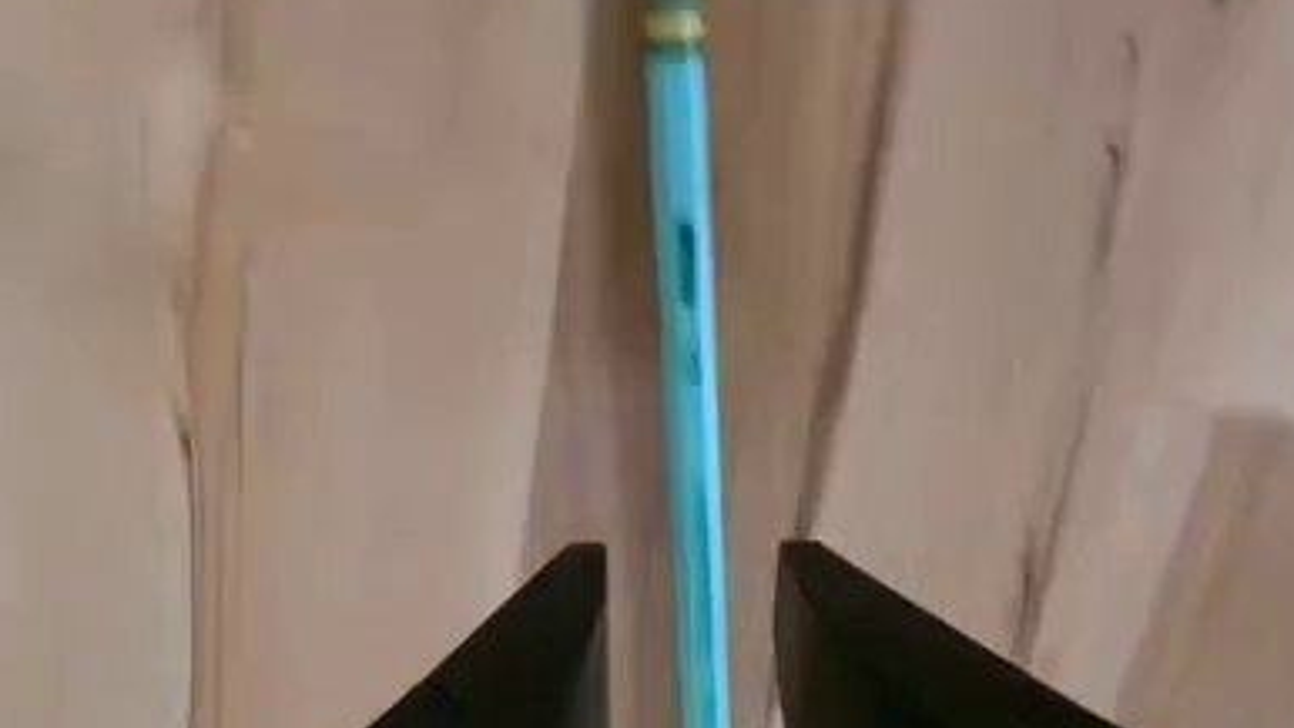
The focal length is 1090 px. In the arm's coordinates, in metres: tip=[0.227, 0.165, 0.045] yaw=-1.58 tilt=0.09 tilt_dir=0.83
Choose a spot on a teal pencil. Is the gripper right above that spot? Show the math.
Teal pencil: at (678, 330)
Where the gripper would land: (698, 418)
Gap right in the image ≈ -0.003 m
Gap up in the image ≈ 0.013 m
Image right, in the arm's axes = (cos(yaw), sin(yaw)) = (cos(-1.58), sin(-1.58)) = (-0.009, -1.000)
Image up, in the arm's axes = (-sin(yaw), cos(yaw)) = (1.000, -0.009)
Move = gap right × image right + gap up × image up = -0.003 × (-0.009, -1.000) + 0.013 × (1.000, -0.009) = (0.013, 0.003) m
Goal = tip + move = (0.227, 0.165) + (0.013, 0.003) = (0.240, 0.168) m
Distance to move = √(0.013² + 0.003²) = 0.013 m
Lined up (within 0.02 m)? 0.013 < 0.02, so yes
